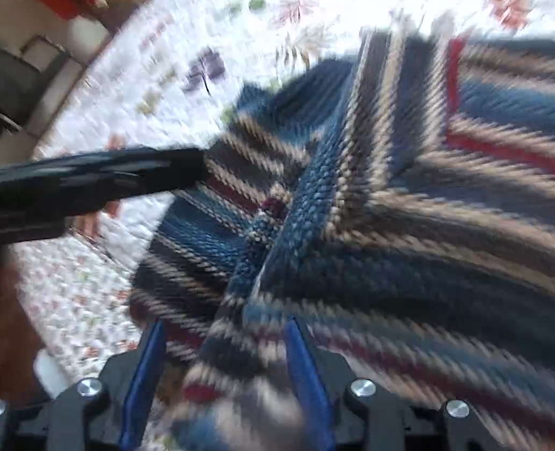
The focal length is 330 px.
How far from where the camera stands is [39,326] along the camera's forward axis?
335 millimetres

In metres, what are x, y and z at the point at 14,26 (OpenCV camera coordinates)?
(-1.548, -1.306, 1.276)

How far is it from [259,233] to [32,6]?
2.32 meters

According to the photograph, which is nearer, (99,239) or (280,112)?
(280,112)

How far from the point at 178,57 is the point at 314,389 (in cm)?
49.9

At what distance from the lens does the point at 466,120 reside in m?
0.15

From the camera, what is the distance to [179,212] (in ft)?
0.83

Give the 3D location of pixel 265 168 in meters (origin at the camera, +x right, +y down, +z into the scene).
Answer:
(-0.008, -0.041, 0.237)

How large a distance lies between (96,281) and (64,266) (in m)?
0.09

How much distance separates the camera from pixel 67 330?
1.009 feet

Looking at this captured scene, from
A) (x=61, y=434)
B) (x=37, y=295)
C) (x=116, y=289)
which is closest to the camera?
(x=61, y=434)

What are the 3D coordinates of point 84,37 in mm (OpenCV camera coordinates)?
(-1209, -1286, 1652)

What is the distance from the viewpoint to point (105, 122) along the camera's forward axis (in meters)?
0.47

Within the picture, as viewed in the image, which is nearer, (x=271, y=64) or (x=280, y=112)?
(x=280, y=112)

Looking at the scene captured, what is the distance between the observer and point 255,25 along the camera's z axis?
1.289ft

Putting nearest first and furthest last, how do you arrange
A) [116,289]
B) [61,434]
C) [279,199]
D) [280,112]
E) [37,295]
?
[61,434], [279,199], [280,112], [116,289], [37,295]

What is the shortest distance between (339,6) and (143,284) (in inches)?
14.95

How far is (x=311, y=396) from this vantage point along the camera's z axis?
0.270 feet

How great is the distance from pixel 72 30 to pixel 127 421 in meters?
2.38

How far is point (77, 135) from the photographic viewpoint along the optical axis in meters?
0.51

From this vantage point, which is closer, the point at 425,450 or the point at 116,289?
the point at 425,450

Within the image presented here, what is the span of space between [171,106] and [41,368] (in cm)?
37.1

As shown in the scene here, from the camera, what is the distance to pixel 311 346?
0.10 meters
